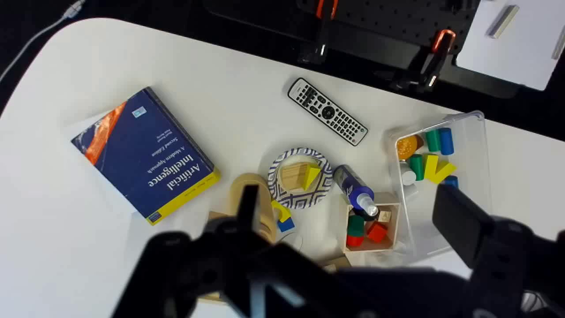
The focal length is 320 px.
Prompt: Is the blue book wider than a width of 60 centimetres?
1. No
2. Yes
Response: 1.

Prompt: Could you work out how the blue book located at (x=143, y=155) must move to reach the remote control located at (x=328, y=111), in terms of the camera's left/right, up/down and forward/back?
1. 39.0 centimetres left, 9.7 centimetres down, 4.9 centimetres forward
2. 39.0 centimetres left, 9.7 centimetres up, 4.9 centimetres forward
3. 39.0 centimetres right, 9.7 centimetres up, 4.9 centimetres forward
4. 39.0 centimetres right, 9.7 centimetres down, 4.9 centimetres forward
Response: 3.

